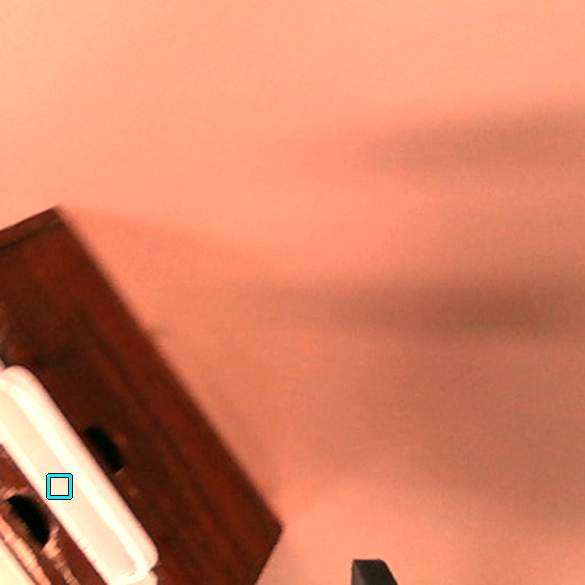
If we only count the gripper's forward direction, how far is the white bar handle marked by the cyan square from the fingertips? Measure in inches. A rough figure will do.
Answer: 10 inches.
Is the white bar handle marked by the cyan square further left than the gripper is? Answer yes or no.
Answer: Yes.
